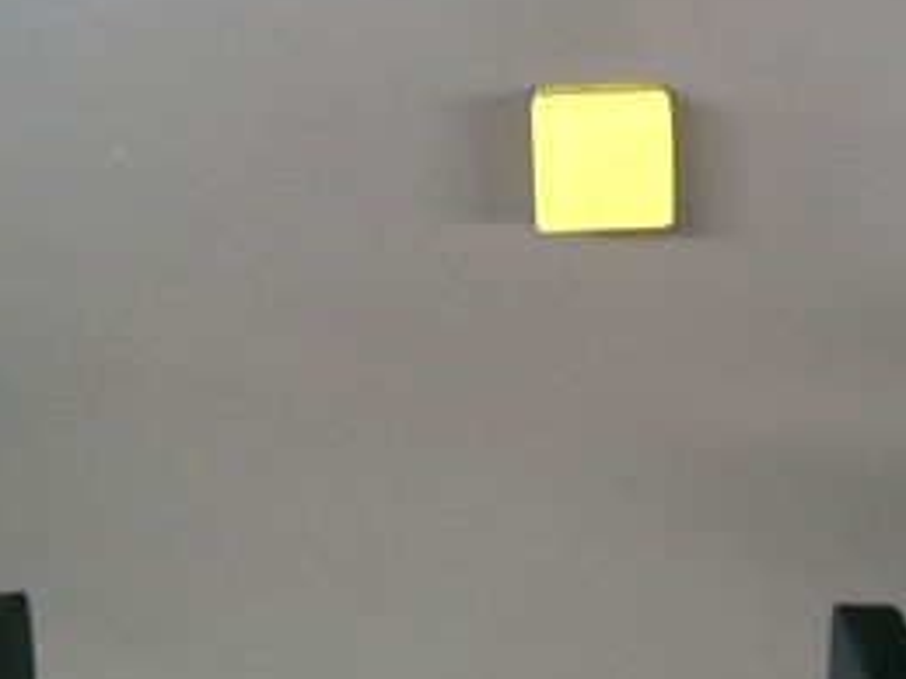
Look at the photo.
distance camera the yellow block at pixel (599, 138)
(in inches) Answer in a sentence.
The yellow block at pixel (599, 138) appears at a camera distance of 19.3 in.
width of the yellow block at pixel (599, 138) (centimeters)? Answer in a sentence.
Measured across, the yellow block at pixel (599, 138) comes to 4.9 cm.
